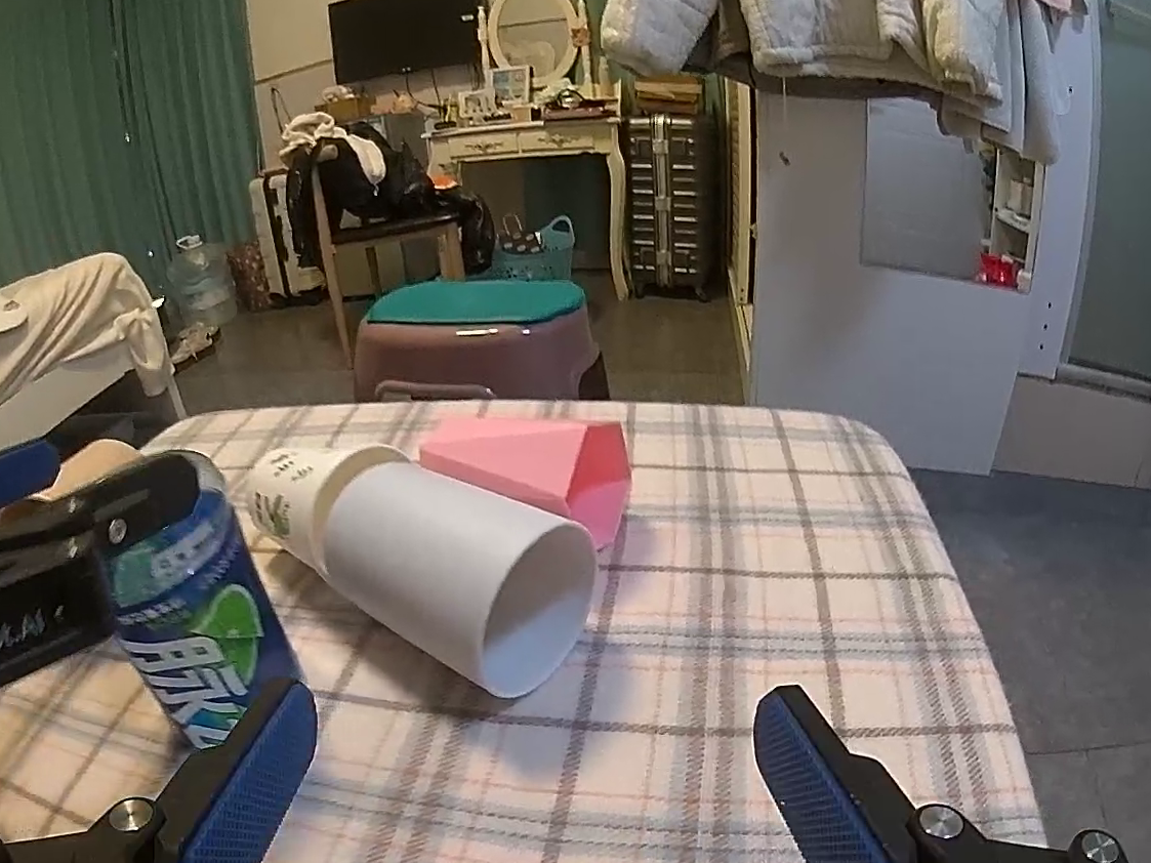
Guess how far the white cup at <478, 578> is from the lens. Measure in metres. 0.211 m
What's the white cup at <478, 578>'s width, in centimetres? 6.4 cm
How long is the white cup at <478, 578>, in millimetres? 116 mm
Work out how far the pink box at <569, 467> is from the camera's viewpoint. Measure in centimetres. 27.5 cm
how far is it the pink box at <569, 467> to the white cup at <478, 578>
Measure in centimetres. 8.4 cm
